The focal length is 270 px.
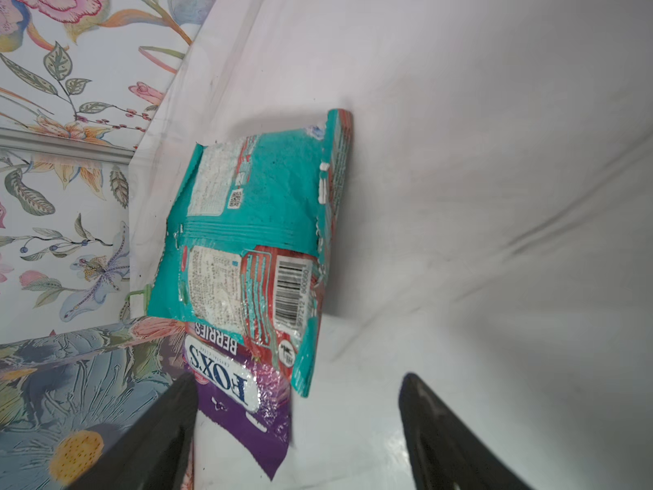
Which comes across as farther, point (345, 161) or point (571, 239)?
point (345, 161)

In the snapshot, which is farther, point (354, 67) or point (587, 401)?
point (354, 67)

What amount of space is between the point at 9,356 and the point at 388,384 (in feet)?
1.187

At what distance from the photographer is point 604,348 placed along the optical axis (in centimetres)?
9.0

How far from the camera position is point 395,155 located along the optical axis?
0.436 feet

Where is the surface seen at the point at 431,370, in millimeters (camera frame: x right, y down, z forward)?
(43, 49, 124)

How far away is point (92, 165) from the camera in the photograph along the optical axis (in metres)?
0.615

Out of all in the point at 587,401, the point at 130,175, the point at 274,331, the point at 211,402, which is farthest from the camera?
the point at 130,175

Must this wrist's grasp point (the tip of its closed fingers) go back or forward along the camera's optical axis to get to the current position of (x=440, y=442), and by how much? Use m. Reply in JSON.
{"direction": "back", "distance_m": 0.020}

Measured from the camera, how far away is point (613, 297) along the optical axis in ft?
0.290

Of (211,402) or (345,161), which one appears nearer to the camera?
(345,161)

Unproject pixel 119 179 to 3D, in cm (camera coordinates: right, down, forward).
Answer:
(-54.6, -16.0, 65.6)

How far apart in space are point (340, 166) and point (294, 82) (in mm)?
83

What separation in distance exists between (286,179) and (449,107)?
79mm

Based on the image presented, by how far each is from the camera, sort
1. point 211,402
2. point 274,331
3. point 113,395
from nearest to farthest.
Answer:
point 274,331 → point 211,402 → point 113,395

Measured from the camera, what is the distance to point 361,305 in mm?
148

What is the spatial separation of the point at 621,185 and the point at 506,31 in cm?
6.1

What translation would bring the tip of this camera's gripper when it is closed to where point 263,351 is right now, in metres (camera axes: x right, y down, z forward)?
(-0.023, 0.008, 0.052)

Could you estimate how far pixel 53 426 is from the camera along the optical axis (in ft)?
0.709

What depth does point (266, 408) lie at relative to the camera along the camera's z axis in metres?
0.187

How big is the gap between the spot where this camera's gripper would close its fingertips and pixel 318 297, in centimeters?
4.3

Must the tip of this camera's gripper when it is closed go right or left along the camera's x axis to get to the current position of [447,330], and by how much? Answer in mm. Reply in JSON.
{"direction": "right", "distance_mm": 60}

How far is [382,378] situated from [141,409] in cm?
26.7

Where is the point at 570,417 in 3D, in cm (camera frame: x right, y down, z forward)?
(7.4, 4.9, 9.6)

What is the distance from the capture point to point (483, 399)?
4.40 inches

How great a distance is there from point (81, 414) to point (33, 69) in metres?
0.494

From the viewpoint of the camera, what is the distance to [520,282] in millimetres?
102
